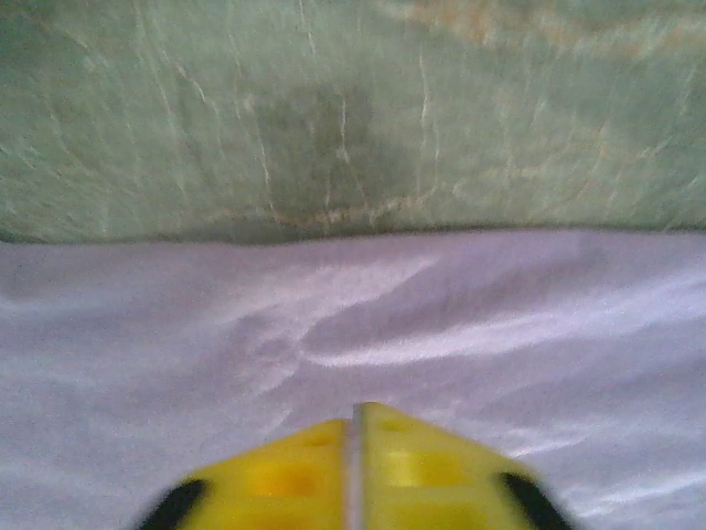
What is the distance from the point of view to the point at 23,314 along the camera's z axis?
0.122 m

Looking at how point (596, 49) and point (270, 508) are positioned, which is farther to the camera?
point (596, 49)

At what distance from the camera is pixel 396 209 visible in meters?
0.121

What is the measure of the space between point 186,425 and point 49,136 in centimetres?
9.1

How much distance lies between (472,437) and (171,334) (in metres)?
0.103

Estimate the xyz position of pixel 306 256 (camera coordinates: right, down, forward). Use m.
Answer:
(-0.012, -0.003, 0.123)

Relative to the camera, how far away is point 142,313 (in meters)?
0.125

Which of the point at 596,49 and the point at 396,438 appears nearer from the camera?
the point at 396,438

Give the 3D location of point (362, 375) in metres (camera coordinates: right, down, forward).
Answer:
(0.005, 0.034, 0.136)

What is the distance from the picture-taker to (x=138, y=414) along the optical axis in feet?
0.440

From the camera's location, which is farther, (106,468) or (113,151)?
(106,468)

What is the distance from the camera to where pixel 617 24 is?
0.111 meters

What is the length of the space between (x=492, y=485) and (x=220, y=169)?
0.312 feet

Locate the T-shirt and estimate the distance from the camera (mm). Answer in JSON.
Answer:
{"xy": [331, 331], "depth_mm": 131}

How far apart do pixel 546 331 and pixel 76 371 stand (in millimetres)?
144

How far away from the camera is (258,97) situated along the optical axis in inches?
4.34

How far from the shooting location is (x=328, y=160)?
116 millimetres

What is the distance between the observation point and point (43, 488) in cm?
13.9
